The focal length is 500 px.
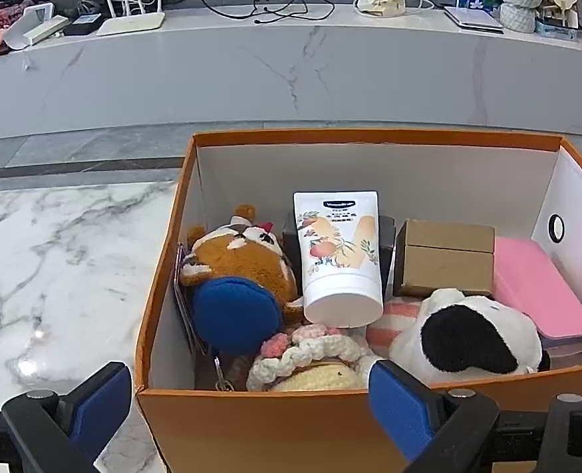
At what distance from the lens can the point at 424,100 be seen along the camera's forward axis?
141.9 cm

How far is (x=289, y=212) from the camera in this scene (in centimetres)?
38.4

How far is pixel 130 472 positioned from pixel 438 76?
1.37 metres

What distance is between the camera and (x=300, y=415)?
19.3cm

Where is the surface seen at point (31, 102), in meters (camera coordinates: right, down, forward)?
(-0.819, -0.438, 1.393)

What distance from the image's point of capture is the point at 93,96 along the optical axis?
4.581 feet

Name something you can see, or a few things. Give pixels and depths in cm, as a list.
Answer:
- black-and-white plush [469,340]: 23.5 cm
- orange box [316,439]: 20.7 cm
- cardboard box [446,257]: 29.2 cm
- pink wallet [543,293]: 31.7 cm
- white tube [336,253]: 27.6 cm
- brown plush [243,253]: 26.8 cm

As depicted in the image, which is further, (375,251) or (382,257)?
(382,257)

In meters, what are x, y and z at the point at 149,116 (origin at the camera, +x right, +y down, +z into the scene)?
(-0.429, -0.370, 1.451)

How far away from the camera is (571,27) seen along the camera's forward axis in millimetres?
1331

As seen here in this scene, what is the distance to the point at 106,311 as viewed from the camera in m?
0.37

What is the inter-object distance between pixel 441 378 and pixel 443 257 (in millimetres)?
81

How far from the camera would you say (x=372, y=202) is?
33.1 centimetres

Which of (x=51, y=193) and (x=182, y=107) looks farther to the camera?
(x=182, y=107)

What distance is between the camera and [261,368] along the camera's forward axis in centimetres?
24.2

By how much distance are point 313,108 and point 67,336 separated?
1208 mm

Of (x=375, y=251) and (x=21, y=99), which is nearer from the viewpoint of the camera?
(x=375, y=251)

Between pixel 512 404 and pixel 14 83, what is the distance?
1.60 metres
